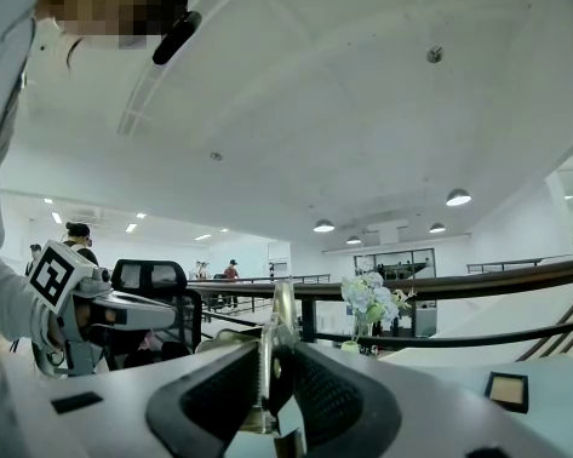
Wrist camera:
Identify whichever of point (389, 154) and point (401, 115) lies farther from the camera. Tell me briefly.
Point (389, 154), I'd say.
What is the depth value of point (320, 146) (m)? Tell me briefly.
Roughly 3.26 metres.
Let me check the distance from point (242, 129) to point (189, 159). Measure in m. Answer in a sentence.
They're about 1.11 metres apart.
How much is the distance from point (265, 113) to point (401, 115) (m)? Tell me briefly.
Roughly 2.15 metres.
